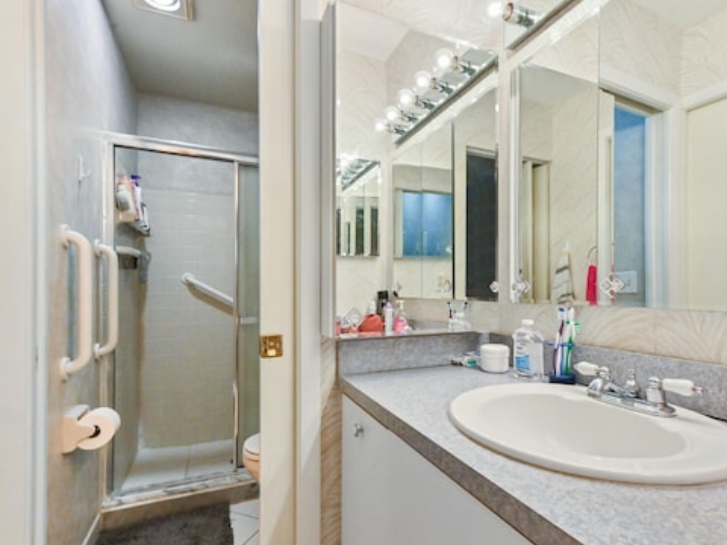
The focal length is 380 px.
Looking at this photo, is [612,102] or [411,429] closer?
[411,429]

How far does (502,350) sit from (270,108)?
998mm

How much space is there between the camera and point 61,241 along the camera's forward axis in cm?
130

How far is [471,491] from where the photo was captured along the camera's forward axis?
1.73ft

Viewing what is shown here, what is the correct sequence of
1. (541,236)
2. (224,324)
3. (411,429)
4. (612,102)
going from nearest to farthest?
1. (411,429)
2. (612,102)
3. (541,236)
4. (224,324)

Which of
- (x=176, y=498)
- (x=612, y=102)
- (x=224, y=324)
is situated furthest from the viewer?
(x=224, y=324)

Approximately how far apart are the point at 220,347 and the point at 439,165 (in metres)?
1.99

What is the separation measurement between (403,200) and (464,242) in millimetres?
267

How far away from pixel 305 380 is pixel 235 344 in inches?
55.9

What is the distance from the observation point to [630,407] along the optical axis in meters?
0.74

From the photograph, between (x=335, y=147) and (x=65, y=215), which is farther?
(x=65, y=215)

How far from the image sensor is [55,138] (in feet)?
4.04

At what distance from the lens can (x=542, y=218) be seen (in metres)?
1.20

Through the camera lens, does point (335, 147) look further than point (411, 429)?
Yes

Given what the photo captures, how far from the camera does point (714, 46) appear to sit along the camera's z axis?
0.78 m

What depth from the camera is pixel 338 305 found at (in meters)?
1.15

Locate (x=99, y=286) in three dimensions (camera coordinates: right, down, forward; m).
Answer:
(-1.31, 0.08, 1.94)

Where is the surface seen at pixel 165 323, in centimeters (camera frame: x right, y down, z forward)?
(-130, 34, 253)

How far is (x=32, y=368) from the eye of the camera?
0.90 metres

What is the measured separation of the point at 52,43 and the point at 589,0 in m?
1.55

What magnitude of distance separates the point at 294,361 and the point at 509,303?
2.48ft

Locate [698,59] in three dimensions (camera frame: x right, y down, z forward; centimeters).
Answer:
(73, -46, 80)

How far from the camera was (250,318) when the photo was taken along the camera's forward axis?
240 cm
